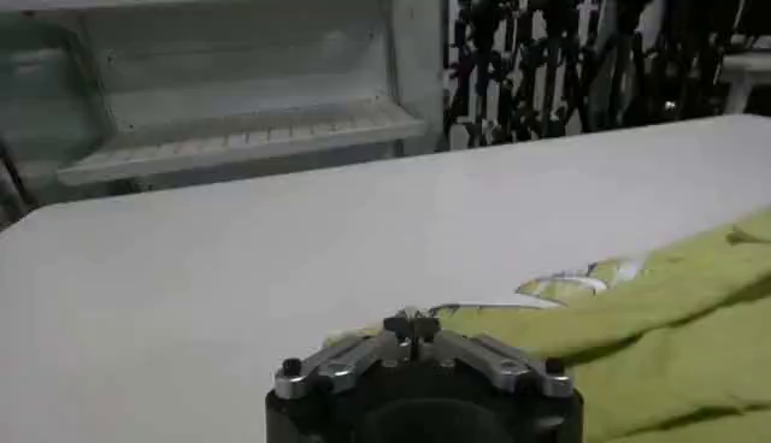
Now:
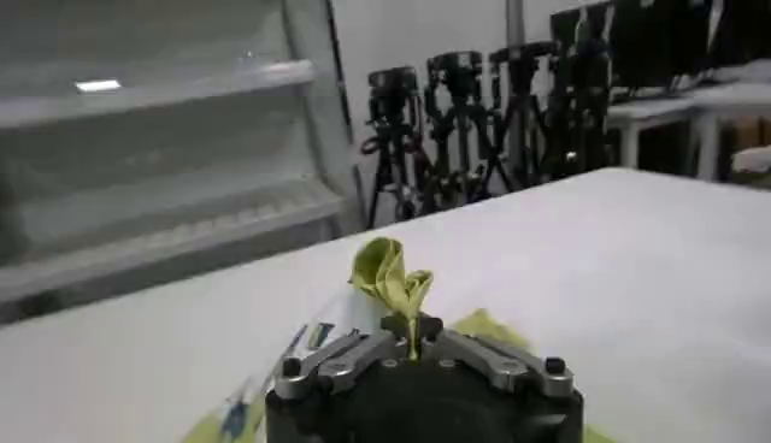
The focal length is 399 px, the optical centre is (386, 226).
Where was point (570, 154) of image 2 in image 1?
[668, 104]
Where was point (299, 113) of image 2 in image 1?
[381, 27]
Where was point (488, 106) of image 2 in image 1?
[583, 41]
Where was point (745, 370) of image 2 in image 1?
out of view
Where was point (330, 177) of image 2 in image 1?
[405, 100]
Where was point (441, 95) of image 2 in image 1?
[537, 22]
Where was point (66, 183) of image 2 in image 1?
[149, 76]
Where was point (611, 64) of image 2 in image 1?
[742, 3]
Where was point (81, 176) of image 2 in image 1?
[162, 70]
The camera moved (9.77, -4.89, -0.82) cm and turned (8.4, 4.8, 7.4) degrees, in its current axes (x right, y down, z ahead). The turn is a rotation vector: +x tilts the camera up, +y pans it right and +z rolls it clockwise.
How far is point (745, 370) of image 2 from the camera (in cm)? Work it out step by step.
In image 1: out of view, so can't triangulate
Depth by eye ≈ 28.8 cm
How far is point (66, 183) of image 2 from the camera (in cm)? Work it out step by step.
In image 1: (149, 76)
Lens distortion: small
With the camera's turn undone = (149, 76) rotated by (-8.4, -4.8, -7.4) degrees = (97, 167)
Shift in x = 97 - 66 = 31 px
Pixels from centre = 97 - 386 = -289 px
Depth = (focal length * move right - pixels from centre * move ahead) / shift = (399 * 9.77 - (-289) * (-0.82)) / 31 = (3898.23 - 236.98) / 31 = 3661.25 / 31 = 118.1 cm
